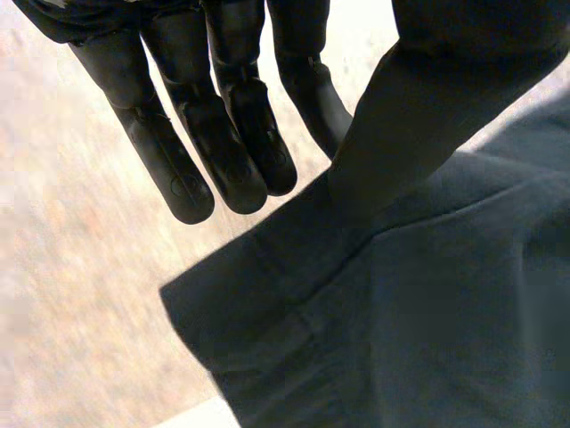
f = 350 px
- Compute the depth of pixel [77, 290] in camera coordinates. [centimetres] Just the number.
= 61.1
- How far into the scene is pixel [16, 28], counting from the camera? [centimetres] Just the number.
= 59.5
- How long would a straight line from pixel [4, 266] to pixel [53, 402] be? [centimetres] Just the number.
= 24.6
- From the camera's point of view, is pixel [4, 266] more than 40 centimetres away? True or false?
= True.
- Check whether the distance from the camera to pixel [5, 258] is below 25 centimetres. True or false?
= False.
